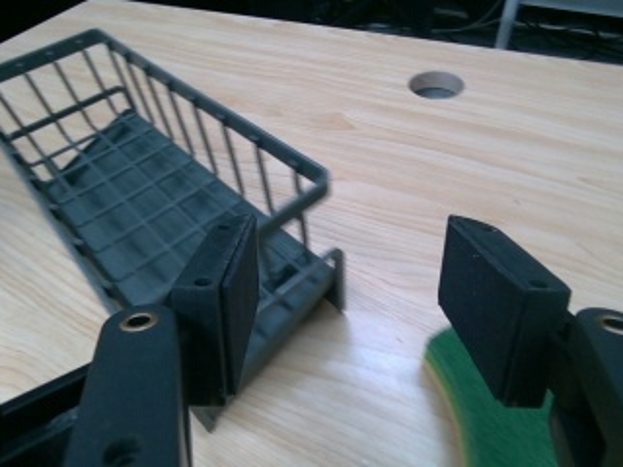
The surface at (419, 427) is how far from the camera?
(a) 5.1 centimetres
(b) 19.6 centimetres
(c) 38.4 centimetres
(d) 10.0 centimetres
(b) 19.6 centimetres
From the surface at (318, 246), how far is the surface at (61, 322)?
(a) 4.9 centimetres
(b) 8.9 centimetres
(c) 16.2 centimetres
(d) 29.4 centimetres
(c) 16.2 centimetres
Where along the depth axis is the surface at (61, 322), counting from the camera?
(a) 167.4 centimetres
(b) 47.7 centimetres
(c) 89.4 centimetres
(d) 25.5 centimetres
(d) 25.5 centimetres
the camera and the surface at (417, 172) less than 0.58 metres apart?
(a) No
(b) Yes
(b) Yes
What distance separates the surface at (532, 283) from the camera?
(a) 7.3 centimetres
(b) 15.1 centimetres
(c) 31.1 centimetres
(a) 7.3 centimetres
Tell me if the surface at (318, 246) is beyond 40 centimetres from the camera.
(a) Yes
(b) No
(b) No
